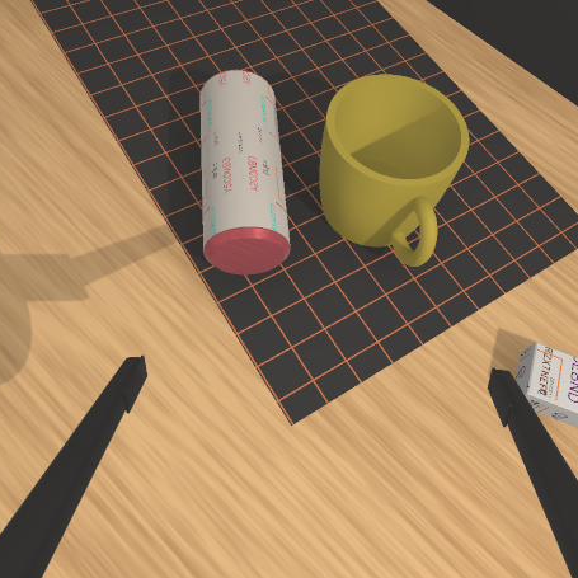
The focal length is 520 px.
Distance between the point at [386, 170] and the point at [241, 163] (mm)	120
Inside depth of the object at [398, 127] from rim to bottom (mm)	69
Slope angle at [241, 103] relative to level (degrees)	3
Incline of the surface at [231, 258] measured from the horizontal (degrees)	90
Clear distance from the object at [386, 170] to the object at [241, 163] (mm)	24
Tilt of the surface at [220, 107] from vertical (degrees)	62
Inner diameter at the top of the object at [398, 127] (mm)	77
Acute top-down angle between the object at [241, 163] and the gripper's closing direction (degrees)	82
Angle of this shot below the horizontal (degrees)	63
